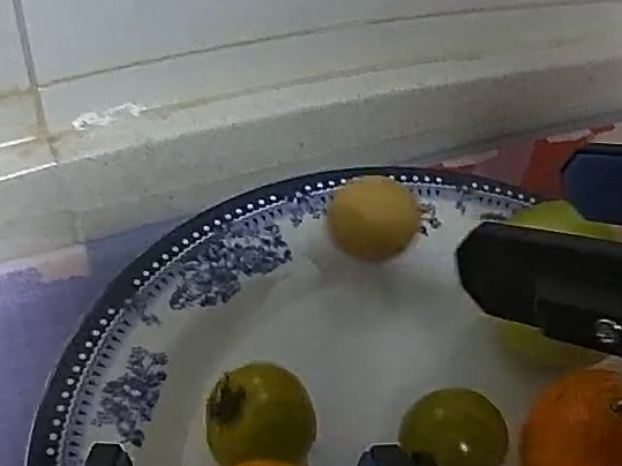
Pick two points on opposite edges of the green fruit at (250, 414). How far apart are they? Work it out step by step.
Actual size ≈ 2.7 cm
Opposite edges: (206, 417), (313, 410)
Apparent size = √((313 − 206)² + (417 − 410)²) = 107 px
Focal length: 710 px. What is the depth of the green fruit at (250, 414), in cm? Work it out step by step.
Distance from the camera = focal length × actual size / apparent size = 710 × 2.7 / 107 = 17.9 cm
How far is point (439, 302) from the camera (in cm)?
21.7
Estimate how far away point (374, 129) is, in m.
0.241
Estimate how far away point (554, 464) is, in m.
0.155
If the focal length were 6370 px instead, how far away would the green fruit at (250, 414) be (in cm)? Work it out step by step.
Distance from the camera = focal length × actual size / apparent size = 6370 × 2.7 / 107 = 160.7 cm
